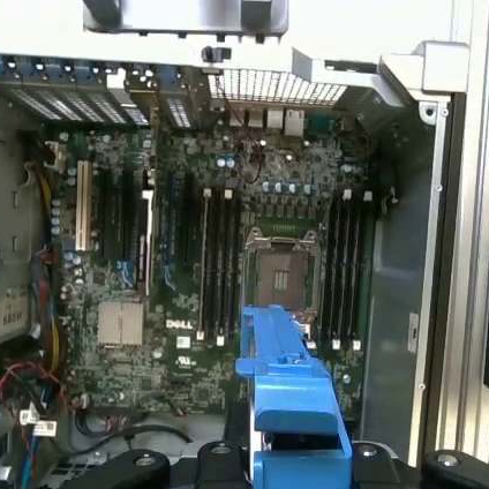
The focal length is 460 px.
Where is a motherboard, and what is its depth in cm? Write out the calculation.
Location: (180, 227)
Edge pixels: (61, 269), (369, 269)
Apparent span = 369 - 61 = 308 px
Physical span ≈ 31.3 cm
Distance from the camera = focal length × physical span / apparent span = 460 × 31.3 / 308 = 46.7 cm
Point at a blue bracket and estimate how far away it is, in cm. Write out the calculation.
Location: (301, 484)
Edge pixels: (255, 428), (340, 416)
Apparent span = √((340 - 255)² + (428 - 416)²) = 86 px
Physical span ≈ 2.1 cm
Distance from the camera = focal length × physical span / apparent span = 460 × 2.1 / 86 = 11.2 cm
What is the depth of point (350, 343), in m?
0.47
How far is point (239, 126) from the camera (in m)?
0.45
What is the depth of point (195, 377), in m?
0.47
